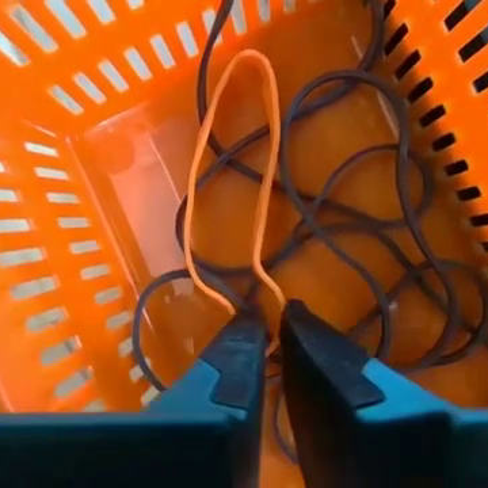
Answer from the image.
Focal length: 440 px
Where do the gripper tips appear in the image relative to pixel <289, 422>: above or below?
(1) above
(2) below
(1) above
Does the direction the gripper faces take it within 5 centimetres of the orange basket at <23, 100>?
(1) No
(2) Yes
(1) No
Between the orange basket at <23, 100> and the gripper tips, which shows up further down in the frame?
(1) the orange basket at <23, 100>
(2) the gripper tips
(2) the gripper tips
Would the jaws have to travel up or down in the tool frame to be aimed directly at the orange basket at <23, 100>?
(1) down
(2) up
(2) up
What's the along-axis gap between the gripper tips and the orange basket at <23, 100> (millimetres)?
11 millimetres
